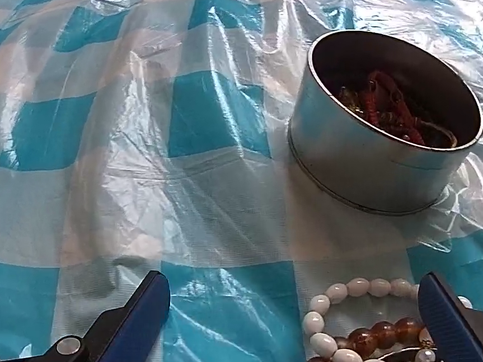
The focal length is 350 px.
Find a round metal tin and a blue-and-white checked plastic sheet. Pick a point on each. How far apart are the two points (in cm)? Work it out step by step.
Round metal tin: at (383, 165), depth ≈ 14.4 cm
Blue-and-white checked plastic sheet: at (70, 97), depth ≈ 18.0 cm
Difference in the image plane ≈ 18.4 cm
Depth difference = 18.0 − 14.4 = 3.6 cm
Total distance = √(difference in the image plane² + depth difference²) = √(18.4² + 3.6²) = 18.7 cm
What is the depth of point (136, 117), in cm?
16.8
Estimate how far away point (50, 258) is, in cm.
12.5
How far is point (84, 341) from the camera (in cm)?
7.1
